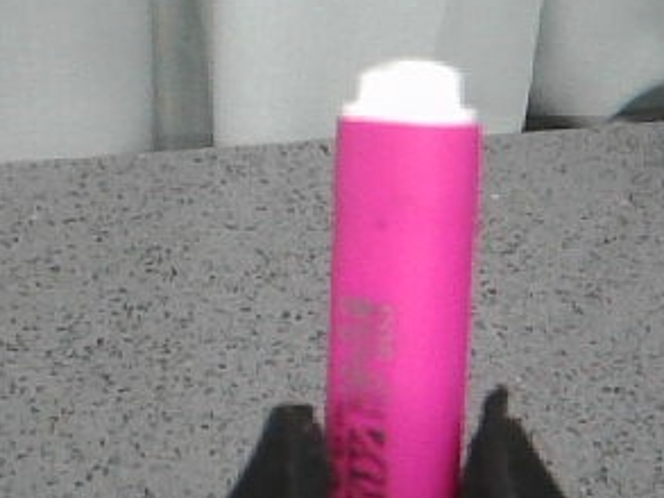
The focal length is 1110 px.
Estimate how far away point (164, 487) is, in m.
0.289
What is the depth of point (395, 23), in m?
0.382
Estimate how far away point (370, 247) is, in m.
0.099
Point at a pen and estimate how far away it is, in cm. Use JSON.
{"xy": [399, 363], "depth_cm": 9.8}
